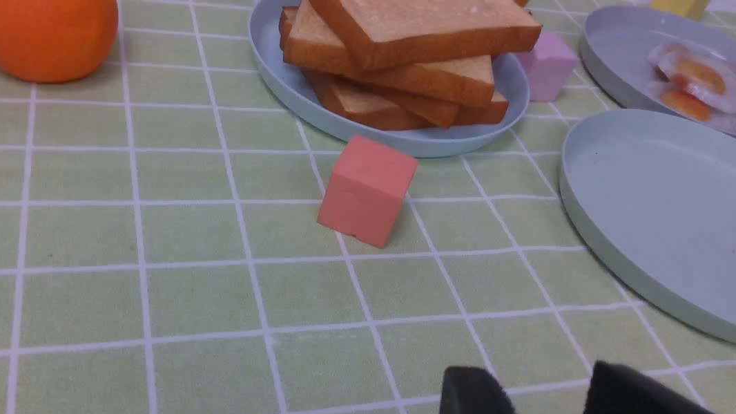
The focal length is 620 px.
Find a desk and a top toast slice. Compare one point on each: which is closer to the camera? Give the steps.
Desk: at (129, 311), depth ≈ 24.8 cm
Top toast slice: at (426, 24), depth ≈ 33.3 cm
Comparison: 24.8 < 33.3
Answer: desk
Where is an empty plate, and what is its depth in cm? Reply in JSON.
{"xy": [648, 200], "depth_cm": 37.5}
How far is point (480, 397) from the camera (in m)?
0.098
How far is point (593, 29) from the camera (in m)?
0.520
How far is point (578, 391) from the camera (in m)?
0.268
